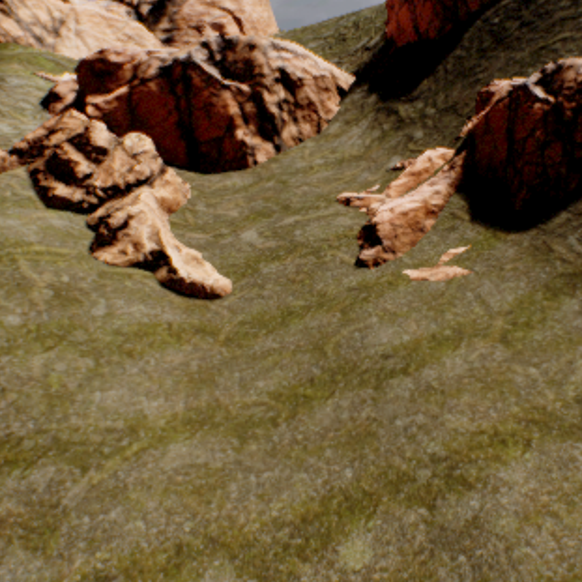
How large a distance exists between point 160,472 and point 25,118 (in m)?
21.6

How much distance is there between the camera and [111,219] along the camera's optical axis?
62.9 ft

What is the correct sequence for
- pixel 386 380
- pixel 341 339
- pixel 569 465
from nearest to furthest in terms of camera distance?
pixel 569 465, pixel 386 380, pixel 341 339

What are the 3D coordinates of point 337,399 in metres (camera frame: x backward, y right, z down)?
(-13.14, 1.09, 2.29)

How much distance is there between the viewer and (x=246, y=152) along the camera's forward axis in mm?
25795

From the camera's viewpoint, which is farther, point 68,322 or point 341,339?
point 68,322

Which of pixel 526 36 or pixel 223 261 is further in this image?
pixel 526 36

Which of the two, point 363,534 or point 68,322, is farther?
point 68,322

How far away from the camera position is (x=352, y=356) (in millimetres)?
14112

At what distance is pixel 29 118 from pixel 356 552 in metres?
25.4

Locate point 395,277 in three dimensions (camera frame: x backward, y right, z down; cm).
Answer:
(-1627, 296, -40)

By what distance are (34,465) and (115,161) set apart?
12073mm

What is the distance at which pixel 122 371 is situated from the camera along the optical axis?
1515 cm

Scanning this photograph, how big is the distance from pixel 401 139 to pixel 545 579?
17.8 metres

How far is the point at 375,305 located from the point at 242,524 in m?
6.39

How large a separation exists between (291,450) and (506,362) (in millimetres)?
4839

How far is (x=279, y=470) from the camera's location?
39.6 ft

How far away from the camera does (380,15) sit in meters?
36.2

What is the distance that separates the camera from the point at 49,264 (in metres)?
18.0

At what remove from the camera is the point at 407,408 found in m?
12.3

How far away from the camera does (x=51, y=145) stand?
2260cm

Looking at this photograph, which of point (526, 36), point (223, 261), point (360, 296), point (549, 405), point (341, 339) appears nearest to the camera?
point (549, 405)

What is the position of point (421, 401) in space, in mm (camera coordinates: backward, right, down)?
(-12292, 2758, 2237)
